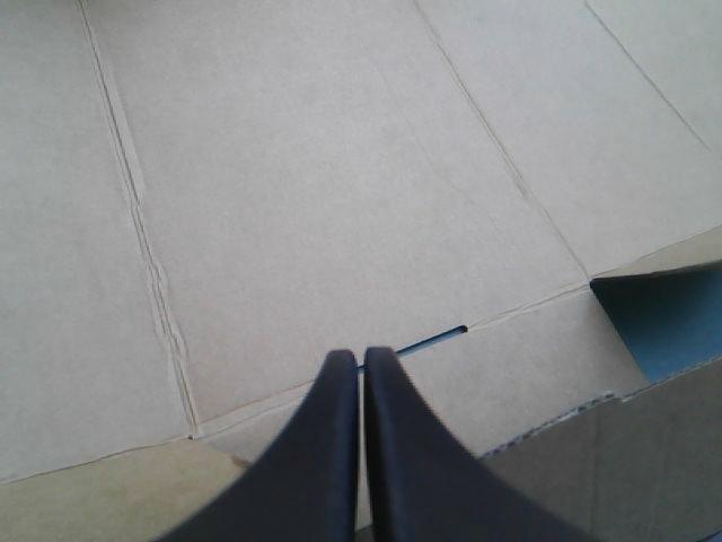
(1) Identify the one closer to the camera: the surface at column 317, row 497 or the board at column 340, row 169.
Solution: surface at column 317, row 497
